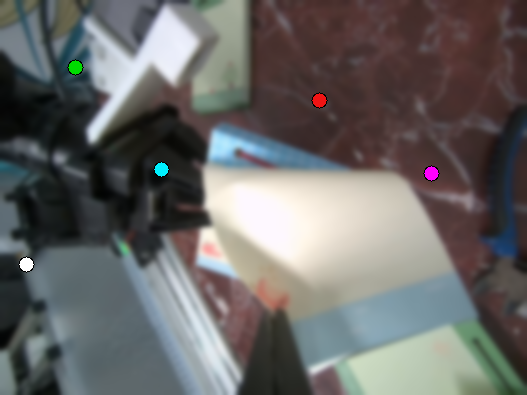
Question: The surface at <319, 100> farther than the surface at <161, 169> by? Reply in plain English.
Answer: Behind the surface at <161, 169>, at a greater camera distance, sits the surface at <319, 100>, by 11 centimeters.

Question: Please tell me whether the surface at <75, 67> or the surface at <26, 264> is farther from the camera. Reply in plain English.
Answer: Between the surface at <75, 67> and the surface at <26, 264>, the more distant from the lens is the surface at <26, 264>.

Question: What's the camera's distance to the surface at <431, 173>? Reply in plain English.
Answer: The estimated depth of the surface at <431, 173> from the camera is 20 centimeters.

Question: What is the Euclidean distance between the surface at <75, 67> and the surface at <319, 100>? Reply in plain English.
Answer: The vector from the surface at <75, 67> to the surface at <319, 100> has a length of 54 centimeters.

